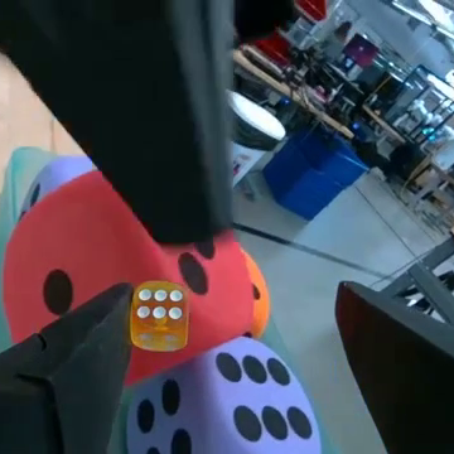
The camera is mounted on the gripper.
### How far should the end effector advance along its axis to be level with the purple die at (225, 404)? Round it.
Looks like 6 centimeters.

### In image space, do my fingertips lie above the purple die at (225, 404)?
Yes.

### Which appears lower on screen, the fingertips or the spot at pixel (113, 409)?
In the photo, the spot at pixel (113, 409) appears lower than the fingertips.

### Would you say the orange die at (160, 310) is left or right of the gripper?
I'd say left.

